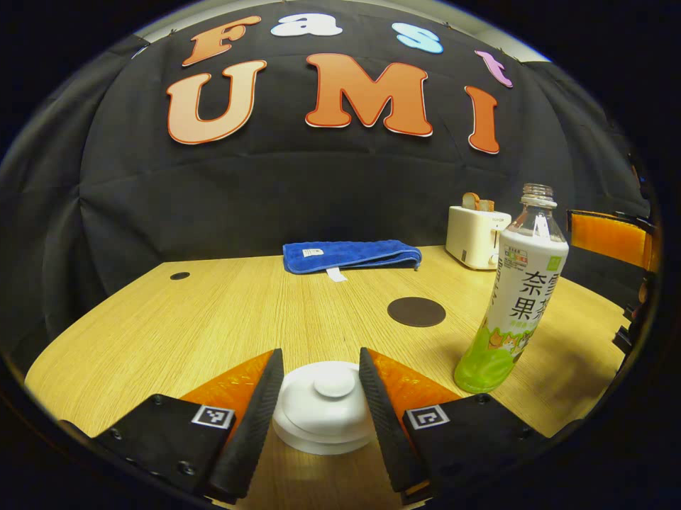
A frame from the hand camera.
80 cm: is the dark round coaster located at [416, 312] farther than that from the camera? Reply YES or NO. NO
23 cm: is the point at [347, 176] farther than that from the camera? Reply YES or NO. YES
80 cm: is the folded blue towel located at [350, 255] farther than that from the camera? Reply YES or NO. NO
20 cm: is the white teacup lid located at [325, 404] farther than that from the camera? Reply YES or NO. NO
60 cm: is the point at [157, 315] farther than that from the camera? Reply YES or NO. NO
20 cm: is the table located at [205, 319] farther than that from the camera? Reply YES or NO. YES
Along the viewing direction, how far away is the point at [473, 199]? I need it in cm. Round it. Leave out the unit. 51
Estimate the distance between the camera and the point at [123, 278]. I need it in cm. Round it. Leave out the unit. 50
